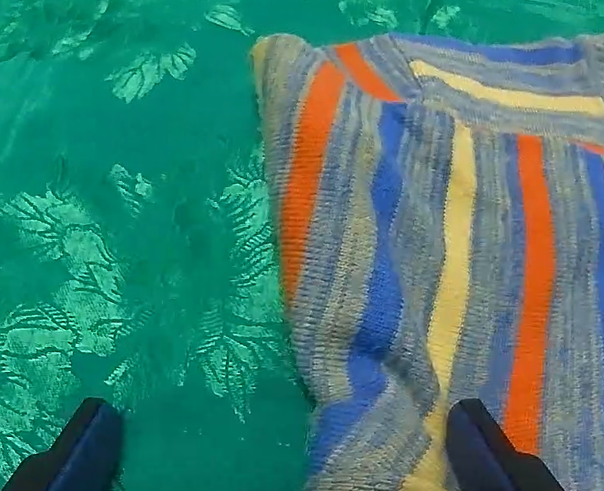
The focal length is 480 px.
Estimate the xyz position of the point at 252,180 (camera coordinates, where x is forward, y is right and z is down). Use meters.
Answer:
(0.134, -0.014, -0.018)

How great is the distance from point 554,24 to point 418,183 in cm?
17.5

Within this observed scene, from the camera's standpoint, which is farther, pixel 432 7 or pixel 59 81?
pixel 432 7

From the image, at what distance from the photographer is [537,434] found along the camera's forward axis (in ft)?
0.292

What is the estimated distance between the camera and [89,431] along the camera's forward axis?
0.085 metres

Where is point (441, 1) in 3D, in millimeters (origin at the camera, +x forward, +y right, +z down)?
(222, 73, -126)

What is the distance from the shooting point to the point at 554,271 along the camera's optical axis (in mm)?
113

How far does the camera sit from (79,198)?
0.418ft

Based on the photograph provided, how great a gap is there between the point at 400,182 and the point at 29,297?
101mm

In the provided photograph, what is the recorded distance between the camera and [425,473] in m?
0.085

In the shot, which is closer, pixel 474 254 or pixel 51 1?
pixel 474 254

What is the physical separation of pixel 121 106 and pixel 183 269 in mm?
74

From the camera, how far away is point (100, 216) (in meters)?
0.124

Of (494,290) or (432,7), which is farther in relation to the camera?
(432,7)

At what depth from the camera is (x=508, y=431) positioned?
0.297ft

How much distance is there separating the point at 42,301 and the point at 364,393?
80 millimetres

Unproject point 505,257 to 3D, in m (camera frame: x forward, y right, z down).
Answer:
(0.117, 0.052, 0.002)

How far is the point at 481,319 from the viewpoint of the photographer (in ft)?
0.350

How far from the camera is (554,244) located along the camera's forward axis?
0.388ft

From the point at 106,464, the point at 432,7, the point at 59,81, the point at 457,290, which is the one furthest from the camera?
the point at 432,7

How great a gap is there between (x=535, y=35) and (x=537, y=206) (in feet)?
0.430

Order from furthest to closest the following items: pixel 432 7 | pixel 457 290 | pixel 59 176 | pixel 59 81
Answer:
pixel 432 7, pixel 59 81, pixel 59 176, pixel 457 290

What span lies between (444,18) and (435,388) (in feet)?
0.596
